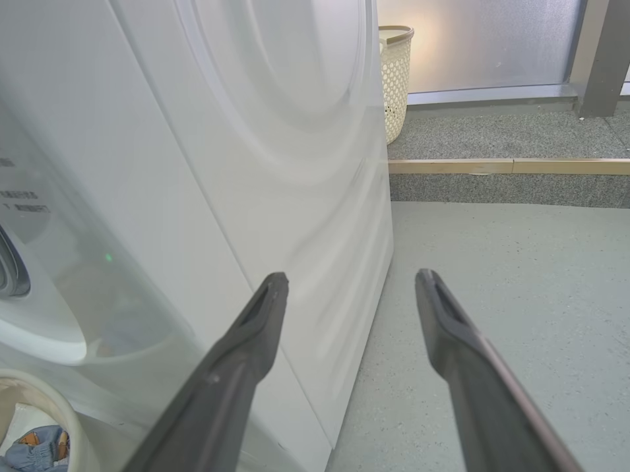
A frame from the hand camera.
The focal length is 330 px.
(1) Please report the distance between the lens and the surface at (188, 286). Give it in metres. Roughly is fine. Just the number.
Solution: 0.18
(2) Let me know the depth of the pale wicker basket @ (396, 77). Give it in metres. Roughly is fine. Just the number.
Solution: 0.74
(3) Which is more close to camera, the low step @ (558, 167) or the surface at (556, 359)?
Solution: surface at (556, 359)
